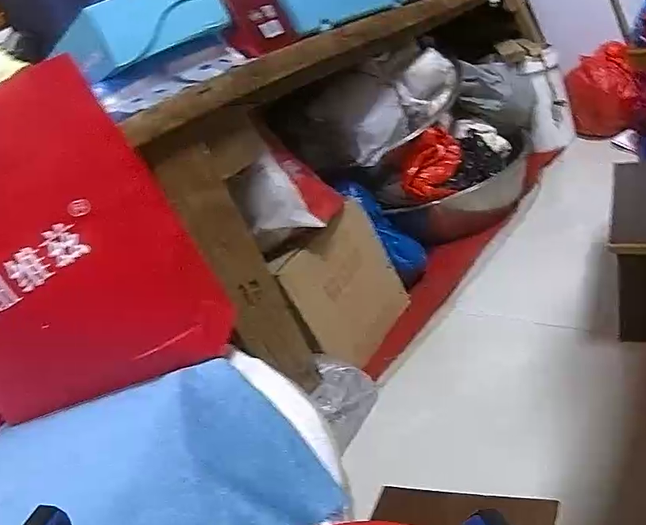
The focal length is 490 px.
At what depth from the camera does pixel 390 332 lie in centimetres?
110.5

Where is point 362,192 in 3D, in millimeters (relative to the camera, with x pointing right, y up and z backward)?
(98, 172, -1189)

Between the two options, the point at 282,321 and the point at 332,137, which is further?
the point at 332,137

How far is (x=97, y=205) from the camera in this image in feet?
1.242

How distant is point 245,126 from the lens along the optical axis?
0.793 meters

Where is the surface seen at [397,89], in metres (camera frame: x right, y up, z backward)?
(0.188, 0.430, -1.143)

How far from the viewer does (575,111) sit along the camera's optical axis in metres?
1.579

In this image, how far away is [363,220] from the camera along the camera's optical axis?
41.90 inches

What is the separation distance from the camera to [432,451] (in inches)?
30.08

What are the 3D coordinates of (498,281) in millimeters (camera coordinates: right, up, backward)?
(414, -31, -1106)

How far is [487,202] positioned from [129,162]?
1.057m

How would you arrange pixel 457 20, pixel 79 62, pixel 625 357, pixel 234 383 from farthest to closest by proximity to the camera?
pixel 457 20, pixel 625 357, pixel 79 62, pixel 234 383

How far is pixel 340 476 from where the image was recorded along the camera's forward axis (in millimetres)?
402

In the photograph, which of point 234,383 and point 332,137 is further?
point 332,137

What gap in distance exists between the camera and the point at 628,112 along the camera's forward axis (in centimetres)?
142.6

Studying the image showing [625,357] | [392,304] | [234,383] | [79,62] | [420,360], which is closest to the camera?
[234,383]

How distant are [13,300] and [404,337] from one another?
0.833 m

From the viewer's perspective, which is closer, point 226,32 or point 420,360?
point 226,32

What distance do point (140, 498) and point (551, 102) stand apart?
5.663ft

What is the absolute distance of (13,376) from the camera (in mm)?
459

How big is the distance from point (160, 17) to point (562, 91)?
4.805 ft

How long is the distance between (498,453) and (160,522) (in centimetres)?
57.4

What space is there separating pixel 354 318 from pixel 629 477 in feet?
2.047
